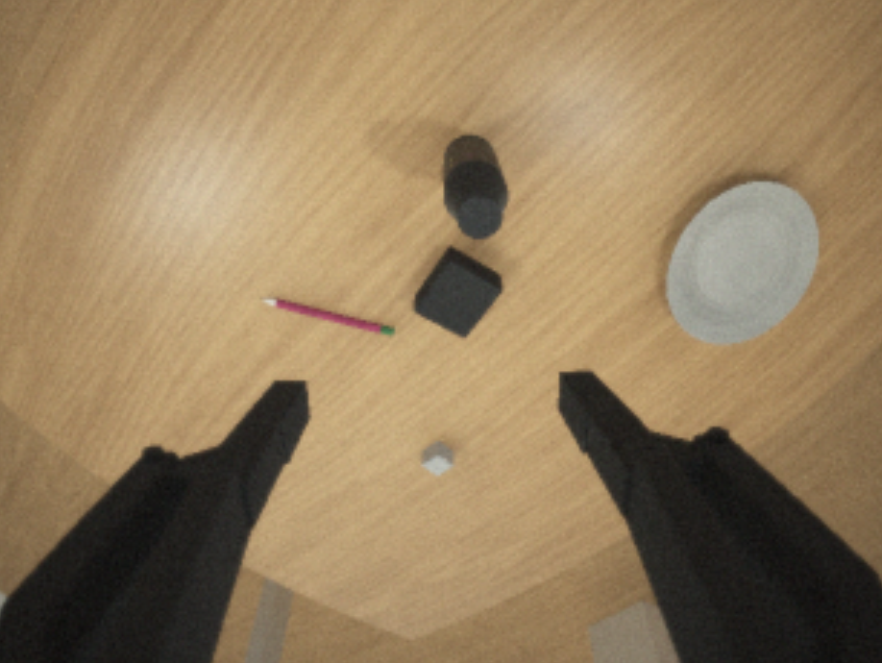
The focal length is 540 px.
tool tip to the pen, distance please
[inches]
16.5
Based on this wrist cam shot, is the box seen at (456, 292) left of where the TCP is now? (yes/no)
no
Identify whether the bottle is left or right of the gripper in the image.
right
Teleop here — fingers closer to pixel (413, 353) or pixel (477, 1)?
pixel (477, 1)
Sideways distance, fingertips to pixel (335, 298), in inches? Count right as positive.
-3.7
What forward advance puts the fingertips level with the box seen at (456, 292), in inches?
14.1
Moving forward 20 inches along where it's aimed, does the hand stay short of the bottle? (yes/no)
no
